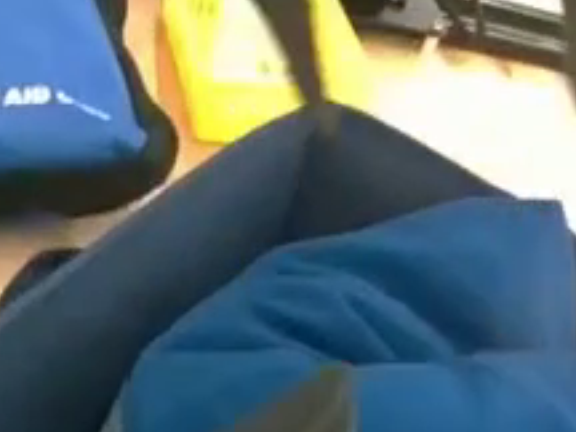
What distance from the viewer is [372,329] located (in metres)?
0.286

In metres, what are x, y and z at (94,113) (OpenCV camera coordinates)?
(-0.087, -0.048, 0.430)

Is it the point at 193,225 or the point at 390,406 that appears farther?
the point at 193,225

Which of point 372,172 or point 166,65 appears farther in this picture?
point 166,65

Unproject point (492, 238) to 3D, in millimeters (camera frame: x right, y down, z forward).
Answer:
(78, 8, 319)

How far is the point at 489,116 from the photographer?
66.1cm

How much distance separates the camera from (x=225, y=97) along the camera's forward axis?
542 mm

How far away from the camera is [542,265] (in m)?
0.325

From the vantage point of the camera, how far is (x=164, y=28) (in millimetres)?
606

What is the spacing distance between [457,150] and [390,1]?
0.162 m

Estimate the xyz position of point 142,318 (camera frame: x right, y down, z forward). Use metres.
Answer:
(-0.050, 0.037, 0.324)

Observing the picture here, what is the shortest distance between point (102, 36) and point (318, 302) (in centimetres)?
25.6

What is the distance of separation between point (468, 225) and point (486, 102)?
14.80 inches

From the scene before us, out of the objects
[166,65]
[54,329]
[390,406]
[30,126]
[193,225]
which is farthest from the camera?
[166,65]

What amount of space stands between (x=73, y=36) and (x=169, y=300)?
0.188 metres

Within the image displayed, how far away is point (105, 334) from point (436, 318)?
111 mm

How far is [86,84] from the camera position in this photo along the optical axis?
1.450 feet

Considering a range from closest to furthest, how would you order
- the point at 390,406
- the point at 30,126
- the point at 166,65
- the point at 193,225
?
the point at 390,406, the point at 193,225, the point at 30,126, the point at 166,65

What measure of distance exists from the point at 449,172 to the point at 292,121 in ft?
0.229

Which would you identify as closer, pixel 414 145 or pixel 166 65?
pixel 414 145

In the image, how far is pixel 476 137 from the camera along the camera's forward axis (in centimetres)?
63.3

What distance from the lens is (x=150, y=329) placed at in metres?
0.330

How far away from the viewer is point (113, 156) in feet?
1.394
